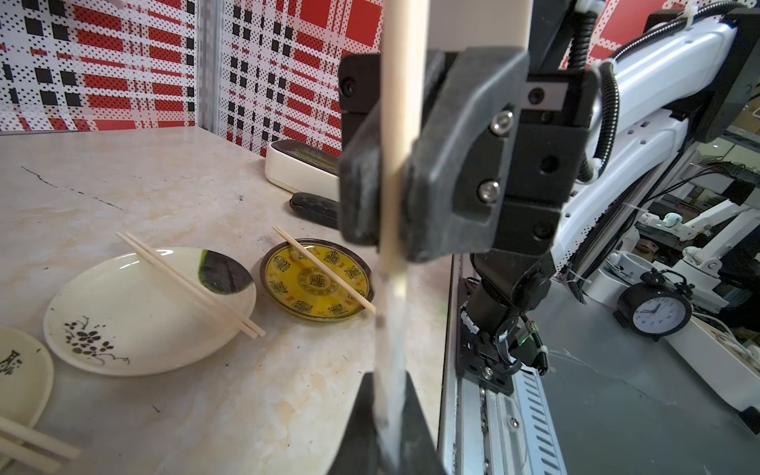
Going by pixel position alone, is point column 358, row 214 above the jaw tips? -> Yes.
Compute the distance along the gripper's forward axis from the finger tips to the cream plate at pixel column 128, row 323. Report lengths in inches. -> 4 in more.
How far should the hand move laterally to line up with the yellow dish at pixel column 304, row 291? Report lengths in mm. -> Something like 99 mm to the left.
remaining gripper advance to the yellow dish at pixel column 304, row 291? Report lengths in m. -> Looks like 0.21 m.
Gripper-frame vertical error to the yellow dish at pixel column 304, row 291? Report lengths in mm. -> Shift 123 mm down.
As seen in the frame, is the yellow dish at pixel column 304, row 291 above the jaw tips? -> Yes.
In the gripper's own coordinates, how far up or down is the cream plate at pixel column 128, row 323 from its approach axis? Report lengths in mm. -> You'd move 83 mm down.
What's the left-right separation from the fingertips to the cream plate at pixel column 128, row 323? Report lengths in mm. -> Just about 225 mm to the left.
